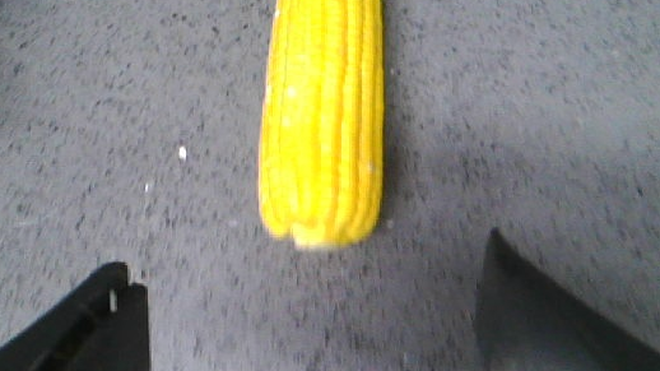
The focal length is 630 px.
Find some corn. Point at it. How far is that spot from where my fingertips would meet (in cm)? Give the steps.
Where the fingertips would meet: pixel (312, 304), depth ≈ 11.7 cm
Corn: pixel (321, 120), depth ≈ 24.9 cm
Ahead = object depth − fingertip depth = 24.9 − 11.7 = 13.2 cm
Right of the fingertips ≈ 0.7 cm
Down from the fingertips ≈ -3.6 cm
Total distance = √(ahead² + right² + down²) = √(13.2² + 0.7² + (-3.6)²) = 13.7 cm
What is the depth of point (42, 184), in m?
0.294
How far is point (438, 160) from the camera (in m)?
0.287
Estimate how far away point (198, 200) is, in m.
0.288
